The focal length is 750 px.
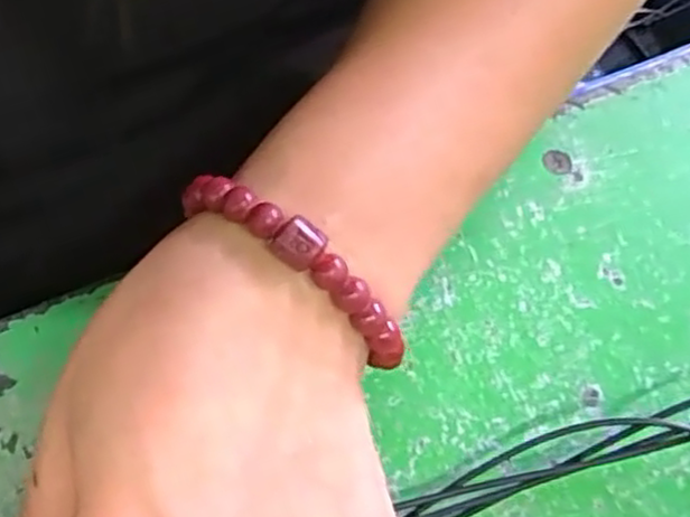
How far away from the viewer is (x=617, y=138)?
274 millimetres

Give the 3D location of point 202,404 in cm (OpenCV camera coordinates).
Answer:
(-3.0, 3.0, 15.2)

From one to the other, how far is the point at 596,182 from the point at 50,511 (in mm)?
197

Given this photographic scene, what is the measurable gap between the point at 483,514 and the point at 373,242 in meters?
0.09

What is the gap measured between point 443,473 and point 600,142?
125mm

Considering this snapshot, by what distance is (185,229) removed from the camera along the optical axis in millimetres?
171

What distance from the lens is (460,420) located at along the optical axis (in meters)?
0.23

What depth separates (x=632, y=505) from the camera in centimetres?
22.8

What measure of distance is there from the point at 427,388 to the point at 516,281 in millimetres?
46

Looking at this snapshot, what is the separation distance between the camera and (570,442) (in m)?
0.23

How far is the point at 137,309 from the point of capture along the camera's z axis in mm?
162

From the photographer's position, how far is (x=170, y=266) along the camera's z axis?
0.17m

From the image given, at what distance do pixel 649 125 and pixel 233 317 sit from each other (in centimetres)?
18.2

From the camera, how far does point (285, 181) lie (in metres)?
0.17

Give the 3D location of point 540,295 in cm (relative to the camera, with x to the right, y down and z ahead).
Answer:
(5.7, 1.1, 24.9)

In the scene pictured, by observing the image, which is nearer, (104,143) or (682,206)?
(104,143)

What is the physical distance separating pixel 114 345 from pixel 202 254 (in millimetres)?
28

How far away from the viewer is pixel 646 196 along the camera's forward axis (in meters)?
0.27

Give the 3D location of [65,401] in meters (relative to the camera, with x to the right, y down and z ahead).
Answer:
(-0.065, 0.033, 0.166)
